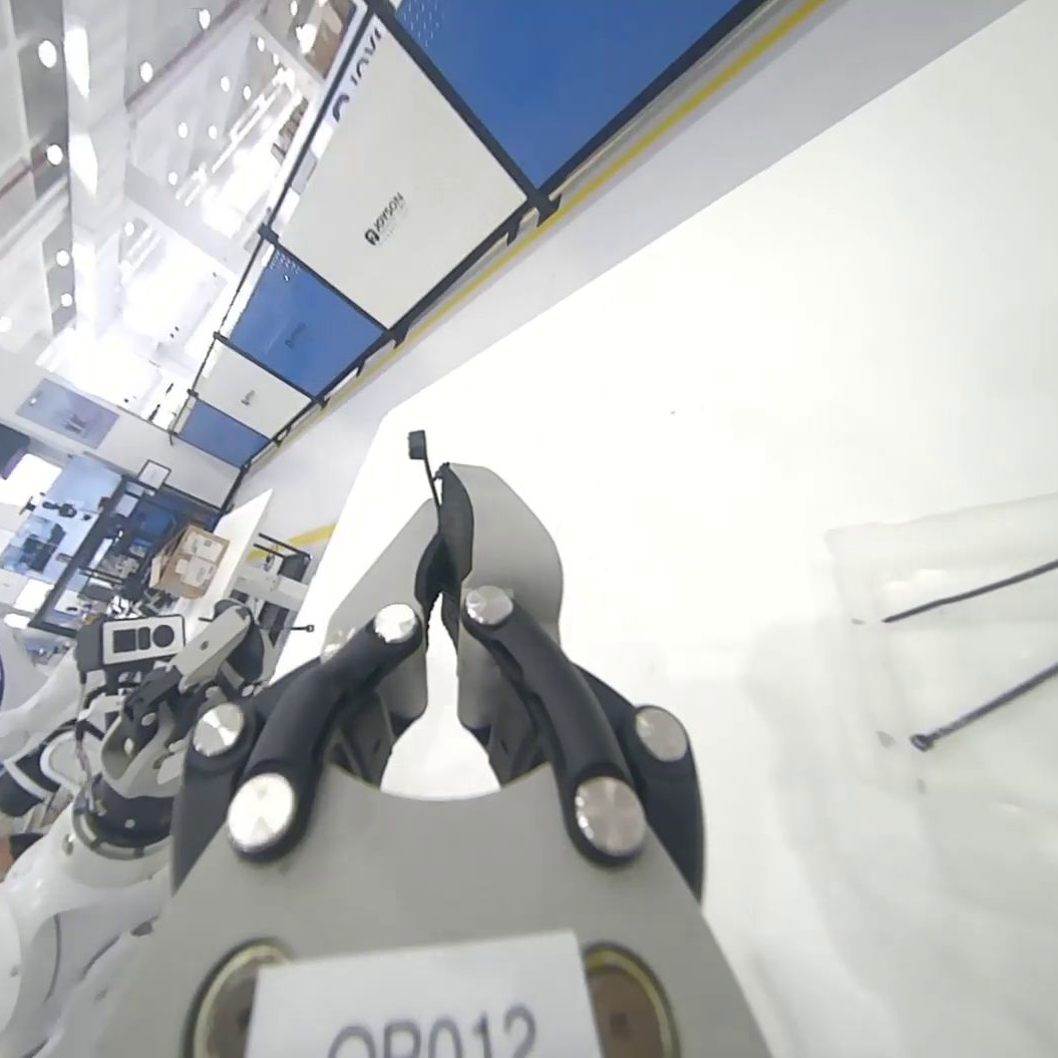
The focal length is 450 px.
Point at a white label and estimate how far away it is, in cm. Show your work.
Pixel: (490, 997)
Edge pixels: (255, 995), (588, 995)
Size in pixels = 588 - 255 = 333 px
Real size ≈ 3.3 cm
Distance from the camera = focal length · real size / size in pixels = 450 · 3.3 / 333 = 4.5 cm
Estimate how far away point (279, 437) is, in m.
4.33
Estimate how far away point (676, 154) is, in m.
1.56
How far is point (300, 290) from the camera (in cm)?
267.5
